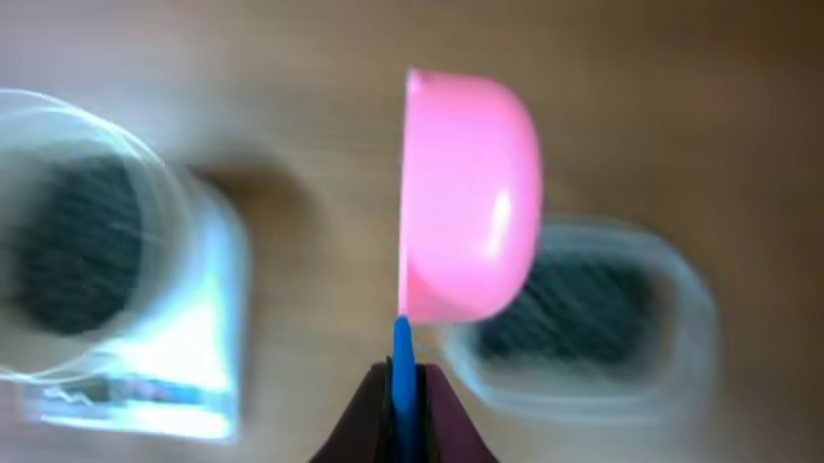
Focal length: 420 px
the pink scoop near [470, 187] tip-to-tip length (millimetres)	69
